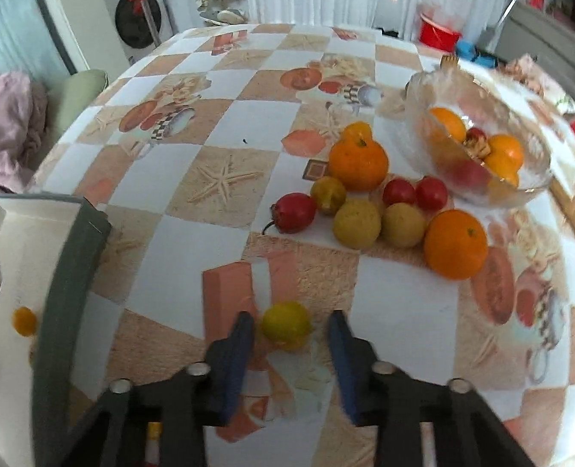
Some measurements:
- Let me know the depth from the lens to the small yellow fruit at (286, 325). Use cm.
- Somewhere near 11.0 cm.
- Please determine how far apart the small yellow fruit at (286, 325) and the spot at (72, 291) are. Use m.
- About 0.136 m.
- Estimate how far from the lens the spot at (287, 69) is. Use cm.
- Estimated at 24.6 cm.
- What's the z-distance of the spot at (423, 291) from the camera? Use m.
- I'd estimate 0.128 m.
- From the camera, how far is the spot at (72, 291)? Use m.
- The depth is 0.122 m.
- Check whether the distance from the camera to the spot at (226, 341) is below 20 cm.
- Yes.
